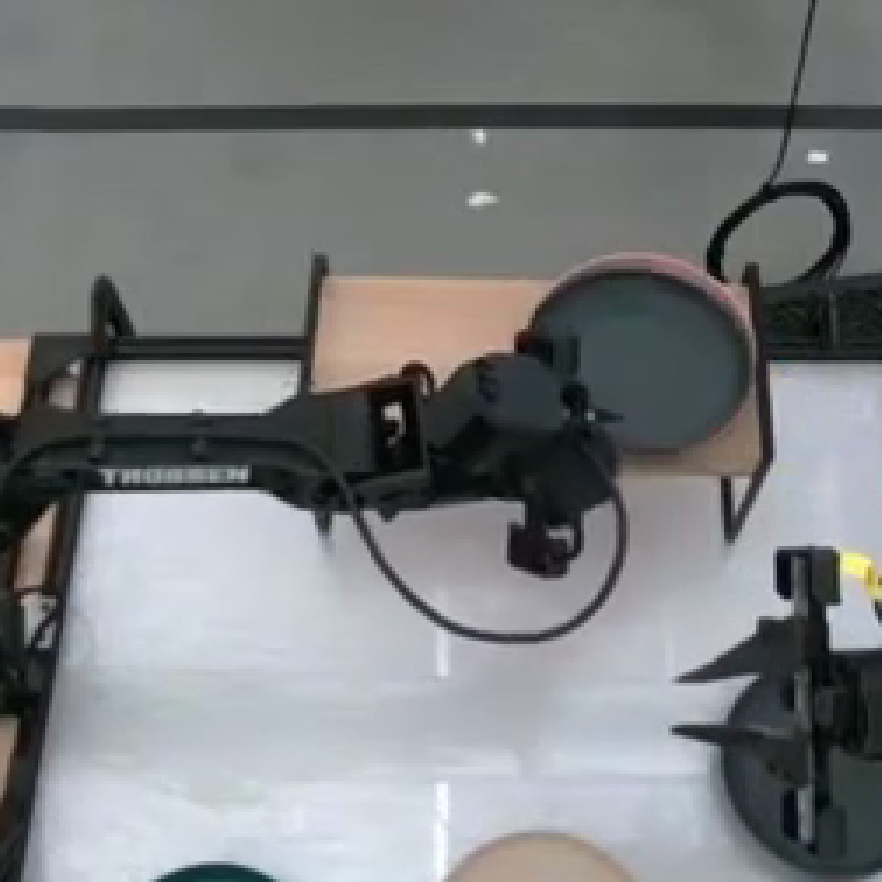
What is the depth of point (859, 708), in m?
0.636
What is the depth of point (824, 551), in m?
0.632
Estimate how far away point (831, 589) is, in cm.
63.3
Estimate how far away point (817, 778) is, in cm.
65.6
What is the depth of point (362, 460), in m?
0.701
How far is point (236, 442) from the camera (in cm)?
69.7
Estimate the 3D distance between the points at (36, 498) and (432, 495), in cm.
24.8
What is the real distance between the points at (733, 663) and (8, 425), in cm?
45.4
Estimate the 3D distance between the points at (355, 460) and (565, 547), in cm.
20.0
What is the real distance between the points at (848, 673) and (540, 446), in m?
0.255
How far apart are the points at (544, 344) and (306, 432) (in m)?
0.191
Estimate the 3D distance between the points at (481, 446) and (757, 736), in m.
0.241
